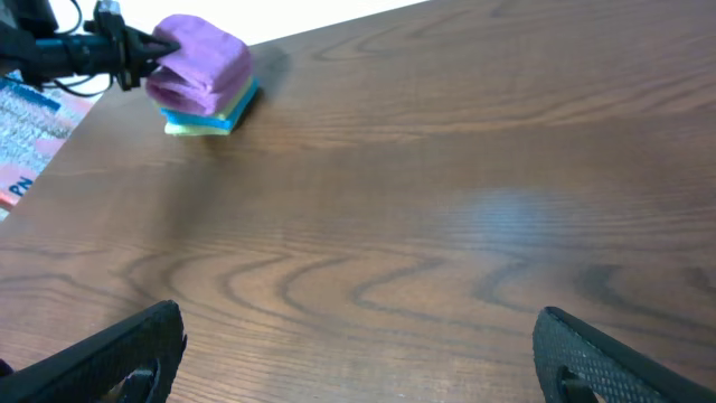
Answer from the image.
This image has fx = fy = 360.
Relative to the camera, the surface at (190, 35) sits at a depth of 0.596 meters.
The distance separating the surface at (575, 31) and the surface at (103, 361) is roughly 0.624 meters.
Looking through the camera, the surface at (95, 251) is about 0.626 meters away.
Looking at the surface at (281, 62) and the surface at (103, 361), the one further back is the surface at (281, 62).
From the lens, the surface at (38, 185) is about 0.850 meters away.
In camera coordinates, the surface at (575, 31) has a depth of 0.504 meters.
